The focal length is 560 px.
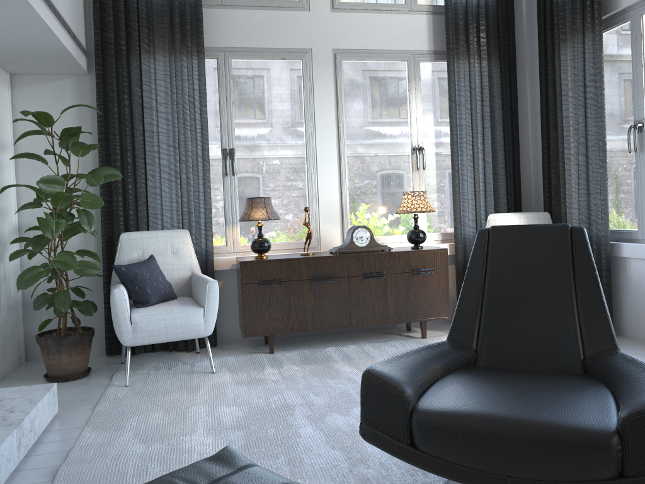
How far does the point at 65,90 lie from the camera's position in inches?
147

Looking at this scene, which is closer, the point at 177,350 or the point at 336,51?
the point at 177,350

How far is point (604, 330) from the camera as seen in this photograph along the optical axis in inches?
70.4

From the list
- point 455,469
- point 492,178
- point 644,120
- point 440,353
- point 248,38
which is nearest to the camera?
point 455,469

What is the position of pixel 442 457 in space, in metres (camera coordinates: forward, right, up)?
(1.48, 0.32, -0.63)

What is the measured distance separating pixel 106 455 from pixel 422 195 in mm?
2487

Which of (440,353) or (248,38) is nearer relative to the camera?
(440,353)

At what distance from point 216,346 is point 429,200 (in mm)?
1913

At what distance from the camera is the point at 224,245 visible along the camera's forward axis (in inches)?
156

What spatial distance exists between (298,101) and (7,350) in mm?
2494

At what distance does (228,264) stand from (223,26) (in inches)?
65.9

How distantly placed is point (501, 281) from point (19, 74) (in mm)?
3328

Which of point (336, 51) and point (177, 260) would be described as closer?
point (177, 260)

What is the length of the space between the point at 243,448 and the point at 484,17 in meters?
3.51

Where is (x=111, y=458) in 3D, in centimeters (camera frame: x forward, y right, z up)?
(210, -79, -90)

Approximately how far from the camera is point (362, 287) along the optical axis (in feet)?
12.0

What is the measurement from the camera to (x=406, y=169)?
4.25m

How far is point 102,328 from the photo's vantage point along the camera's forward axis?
12.4 ft

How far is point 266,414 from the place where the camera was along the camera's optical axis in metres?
2.49

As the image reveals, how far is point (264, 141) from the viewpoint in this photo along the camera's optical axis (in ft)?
13.2

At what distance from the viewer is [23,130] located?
12.1 feet

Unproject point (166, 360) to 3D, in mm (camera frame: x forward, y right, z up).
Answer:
(3533, -987, -893)

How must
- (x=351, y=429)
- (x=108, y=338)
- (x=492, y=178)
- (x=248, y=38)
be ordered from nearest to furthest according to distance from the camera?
(x=351, y=429)
(x=108, y=338)
(x=248, y=38)
(x=492, y=178)
